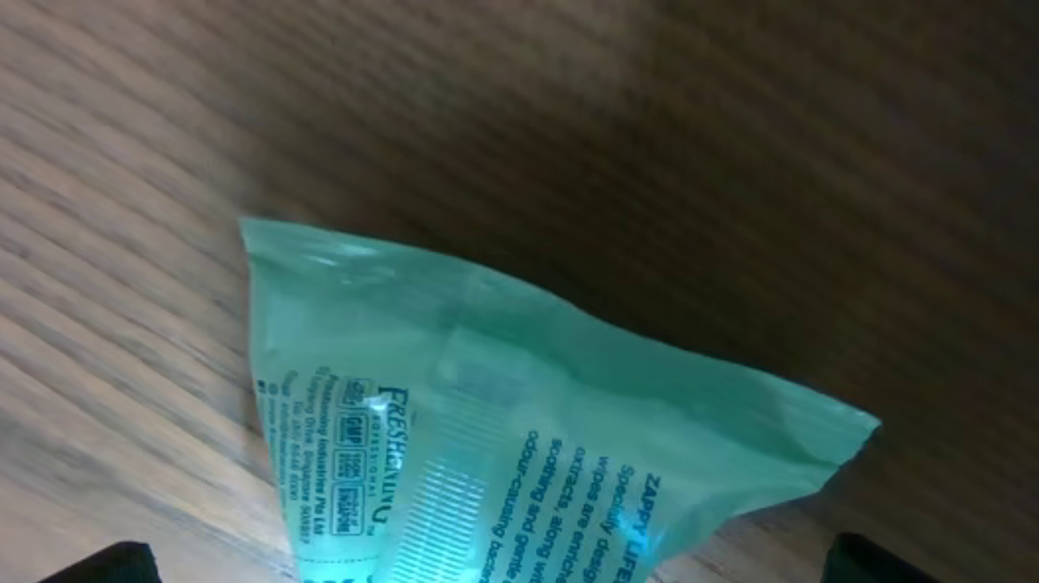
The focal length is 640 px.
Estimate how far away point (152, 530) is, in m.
0.13
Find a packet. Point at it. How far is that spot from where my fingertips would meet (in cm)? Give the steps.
Where the fingertips would meet: at (455, 582), depth: about 9.5 cm
Packet: at (600, 442), depth: about 8.2 cm
Forward = object depth - fingertip depth = 8.2 - 9.5 = -1.3 cm
Right of the fingertips: about 1.9 cm
Down from the fingertips: about -2.3 cm
Straight-line distance = sqrt(forward^2 + right^2 + down^2) = sqrt((-1.3)^2 + 1.9^2 + (-2.3)^2) = 3.3 cm
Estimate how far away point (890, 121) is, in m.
0.09
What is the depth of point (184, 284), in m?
0.11
